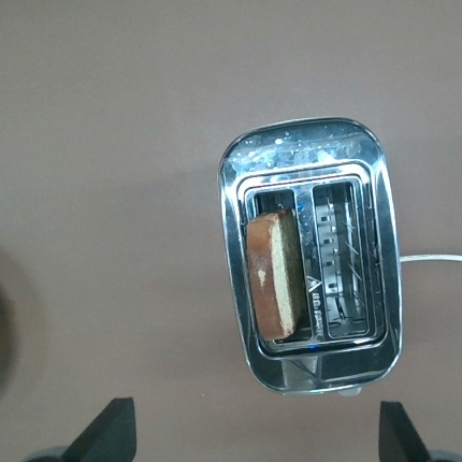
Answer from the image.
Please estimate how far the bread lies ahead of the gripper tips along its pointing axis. Around 6.9 inches to go.
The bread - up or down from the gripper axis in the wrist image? Nudge it up.
